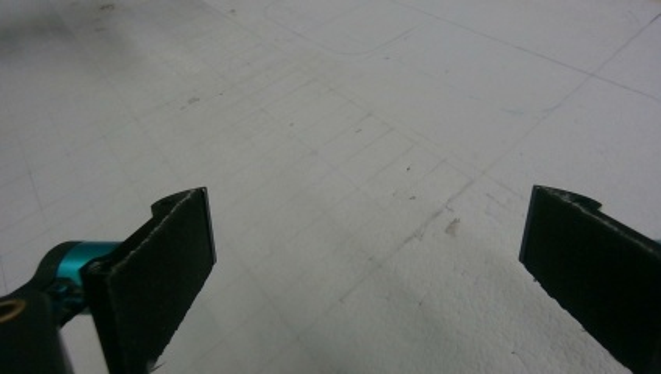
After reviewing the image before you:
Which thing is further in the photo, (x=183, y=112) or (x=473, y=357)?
(x=183, y=112)

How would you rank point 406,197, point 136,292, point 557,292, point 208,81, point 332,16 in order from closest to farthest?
1. point 136,292
2. point 557,292
3. point 406,197
4. point 208,81
5. point 332,16

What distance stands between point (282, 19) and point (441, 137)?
0.207 meters

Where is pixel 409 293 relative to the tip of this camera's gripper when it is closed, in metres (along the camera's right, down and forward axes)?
(0.025, 0.040, 0.033)

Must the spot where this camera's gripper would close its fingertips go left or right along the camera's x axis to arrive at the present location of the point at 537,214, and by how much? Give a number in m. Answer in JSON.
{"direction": "right", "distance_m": 0.045}

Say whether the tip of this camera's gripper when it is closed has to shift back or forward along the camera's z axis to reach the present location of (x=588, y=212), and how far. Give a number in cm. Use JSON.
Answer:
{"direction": "back", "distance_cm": 4.0}

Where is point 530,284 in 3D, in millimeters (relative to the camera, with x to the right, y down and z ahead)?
(85, 42, 143)

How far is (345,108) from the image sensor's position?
228mm

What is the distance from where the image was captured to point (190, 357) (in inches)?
5.41

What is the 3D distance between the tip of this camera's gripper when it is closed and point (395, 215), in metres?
0.064

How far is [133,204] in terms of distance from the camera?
192 mm

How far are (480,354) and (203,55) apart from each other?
29.3 centimetres

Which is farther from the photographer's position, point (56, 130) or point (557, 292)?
point (56, 130)

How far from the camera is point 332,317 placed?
14.2 centimetres

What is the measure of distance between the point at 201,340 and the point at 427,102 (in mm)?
189

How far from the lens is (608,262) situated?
0.223 feet

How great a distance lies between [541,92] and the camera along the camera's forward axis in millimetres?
220

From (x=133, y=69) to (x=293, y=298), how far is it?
25.4 centimetres

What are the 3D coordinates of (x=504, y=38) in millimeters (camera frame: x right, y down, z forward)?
(138, -117, 266)

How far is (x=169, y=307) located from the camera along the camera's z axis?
71 mm

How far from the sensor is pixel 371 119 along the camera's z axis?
219 millimetres

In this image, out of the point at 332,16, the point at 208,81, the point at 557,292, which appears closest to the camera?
the point at 557,292

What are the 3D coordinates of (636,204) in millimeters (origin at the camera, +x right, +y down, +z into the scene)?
(148, 9, 162)

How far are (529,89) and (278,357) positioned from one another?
0.725ft

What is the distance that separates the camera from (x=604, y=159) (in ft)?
0.594

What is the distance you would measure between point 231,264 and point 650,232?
7.60 inches

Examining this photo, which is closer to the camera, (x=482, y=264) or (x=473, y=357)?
(x=473, y=357)
